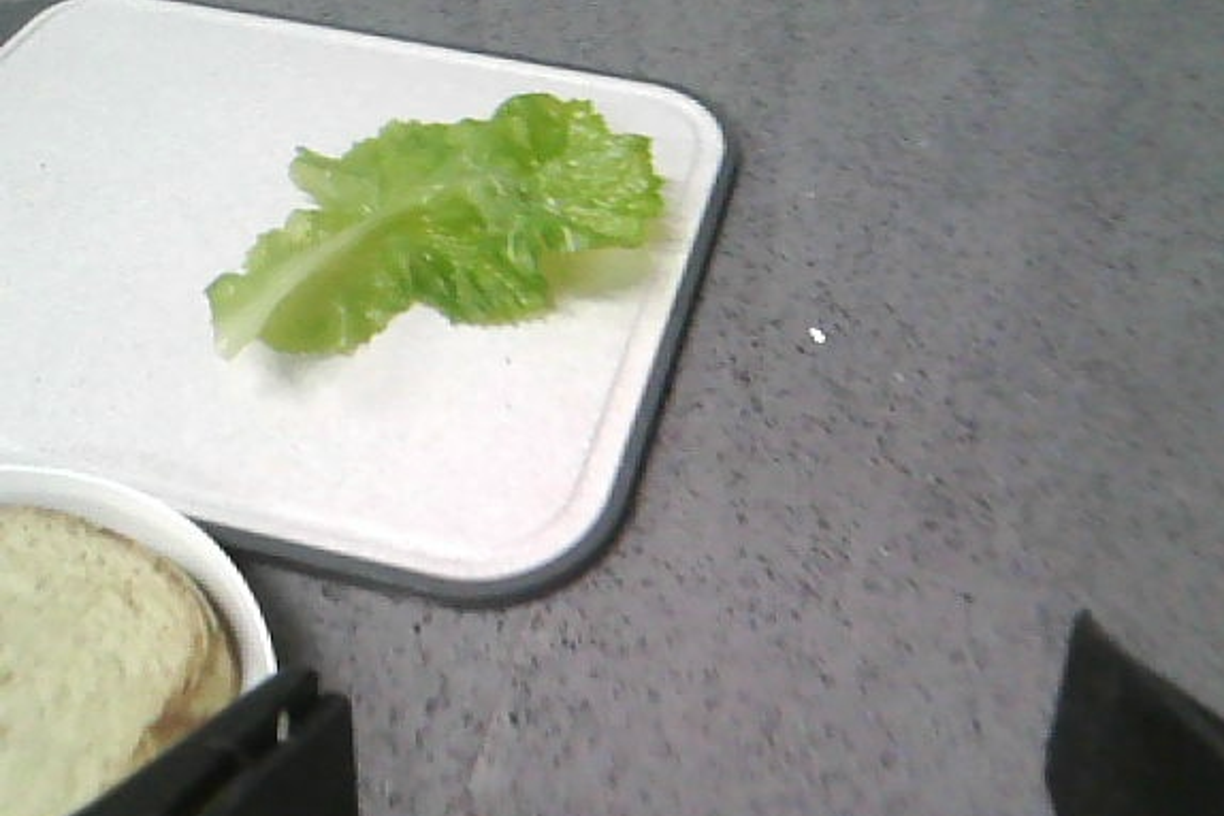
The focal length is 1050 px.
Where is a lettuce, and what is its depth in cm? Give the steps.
Position in the image: (438, 216)
Edge pixels: (246, 264), (659, 179)
Span in pixels = sqrt((659 - 246)^2 + (264 - 179)^2) = 422 px
Actual span: about 14.1 cm
Depth = focal length * actual span / span in pixels = 1050 * 14.1 / 422 = 35.1 cm
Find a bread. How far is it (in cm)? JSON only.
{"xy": [116, 653], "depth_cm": 25.6}
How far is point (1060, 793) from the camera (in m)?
0.115
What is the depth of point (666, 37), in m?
0.475
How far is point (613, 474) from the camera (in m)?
0.317
